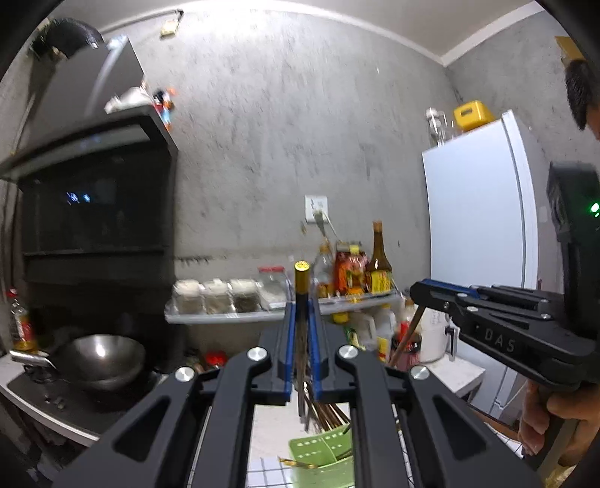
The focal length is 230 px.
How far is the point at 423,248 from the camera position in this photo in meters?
0.965

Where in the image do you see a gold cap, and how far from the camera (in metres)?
(301, 285), 0.114 metres

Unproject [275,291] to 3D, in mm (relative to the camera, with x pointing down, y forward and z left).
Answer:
(120, 723, 76)

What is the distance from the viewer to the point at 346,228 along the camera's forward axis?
871 mm

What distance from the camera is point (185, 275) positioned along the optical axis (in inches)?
28.91

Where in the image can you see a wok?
(101, 357)

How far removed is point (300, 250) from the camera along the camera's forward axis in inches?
32.70

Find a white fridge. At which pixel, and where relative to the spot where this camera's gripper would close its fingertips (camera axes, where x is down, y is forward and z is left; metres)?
(484, 240), offset (-0.082, 0.529, -0.692)

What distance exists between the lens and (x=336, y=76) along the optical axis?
0.848 meters

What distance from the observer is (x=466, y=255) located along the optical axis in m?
0.750

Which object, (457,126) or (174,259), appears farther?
(457,126)

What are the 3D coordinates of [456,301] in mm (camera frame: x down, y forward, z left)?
(31, 121, -101)

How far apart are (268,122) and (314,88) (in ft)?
0.953

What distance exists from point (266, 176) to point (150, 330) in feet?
2.323

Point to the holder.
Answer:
(323, 458)

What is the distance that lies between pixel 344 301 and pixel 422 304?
61.8 centimetres

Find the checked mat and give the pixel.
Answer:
[266, 473]

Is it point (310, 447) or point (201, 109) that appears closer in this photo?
point (310, 447)

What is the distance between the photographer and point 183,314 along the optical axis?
63.0 centimetres

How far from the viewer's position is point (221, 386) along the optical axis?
63 mm

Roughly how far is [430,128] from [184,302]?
138.0 cm

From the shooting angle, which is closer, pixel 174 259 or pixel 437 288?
pixel 437 288
